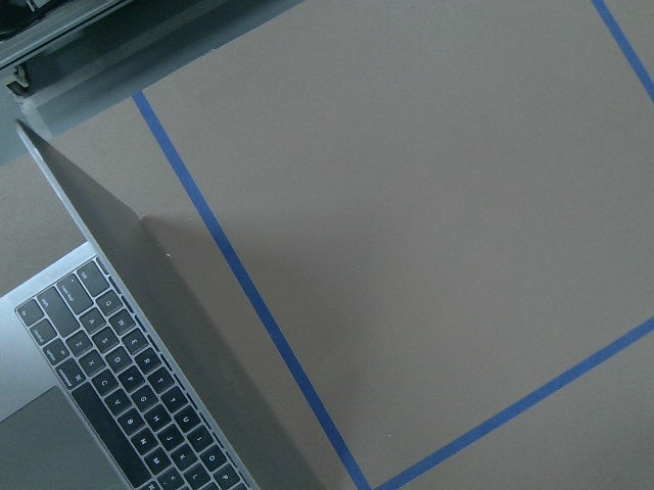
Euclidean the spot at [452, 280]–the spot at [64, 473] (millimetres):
358
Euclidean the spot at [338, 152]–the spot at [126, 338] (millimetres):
237
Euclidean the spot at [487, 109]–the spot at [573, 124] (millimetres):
78
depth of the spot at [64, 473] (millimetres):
383
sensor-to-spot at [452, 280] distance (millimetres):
413
